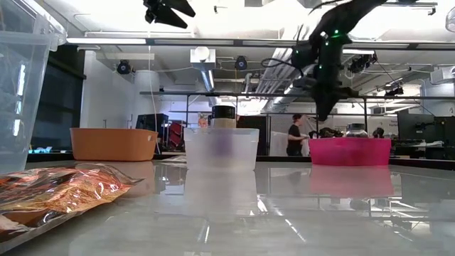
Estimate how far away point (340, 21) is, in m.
0.56
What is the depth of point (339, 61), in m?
0.59
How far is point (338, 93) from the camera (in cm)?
61.6
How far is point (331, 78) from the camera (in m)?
0.58
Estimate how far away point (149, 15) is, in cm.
55.9
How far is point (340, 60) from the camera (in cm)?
58.9
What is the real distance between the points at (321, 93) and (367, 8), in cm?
22.0
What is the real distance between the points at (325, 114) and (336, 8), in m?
0.27
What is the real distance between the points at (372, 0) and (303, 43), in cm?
18.1
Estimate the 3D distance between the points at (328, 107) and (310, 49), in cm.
16.4
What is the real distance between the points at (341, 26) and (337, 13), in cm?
3.3
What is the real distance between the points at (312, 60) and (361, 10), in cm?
15.4
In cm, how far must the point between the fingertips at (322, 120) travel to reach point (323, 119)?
0.9
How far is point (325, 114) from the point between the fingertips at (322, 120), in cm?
1.9
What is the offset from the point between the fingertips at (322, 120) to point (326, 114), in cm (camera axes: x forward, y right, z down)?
-1.1, 0.7, -1.6
